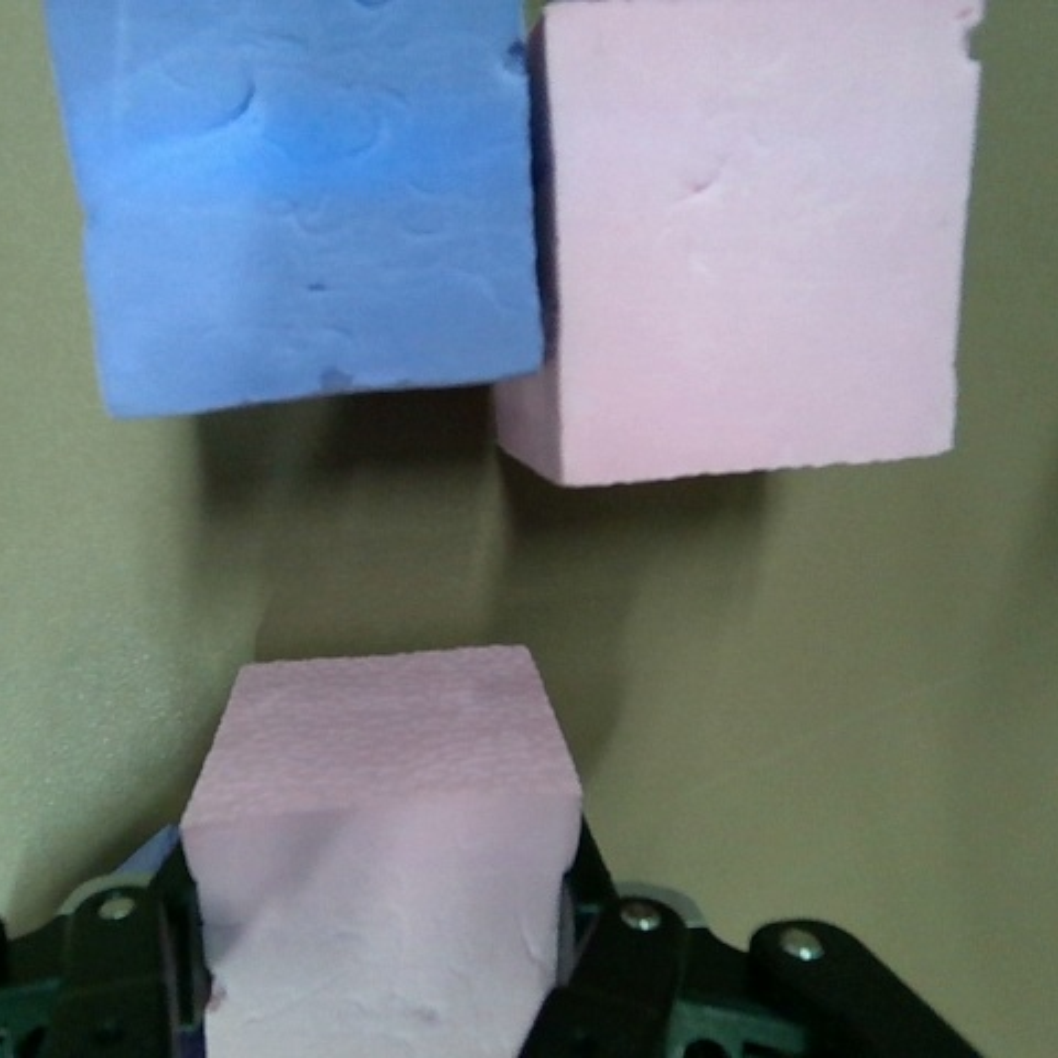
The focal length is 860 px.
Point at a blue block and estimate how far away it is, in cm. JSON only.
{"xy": [300, 170], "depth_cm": 11.0}
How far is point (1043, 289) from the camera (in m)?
0.184
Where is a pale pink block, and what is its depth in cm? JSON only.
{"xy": [761, 188], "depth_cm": 11.5}
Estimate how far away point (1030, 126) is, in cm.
17.7
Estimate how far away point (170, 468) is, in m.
0.173
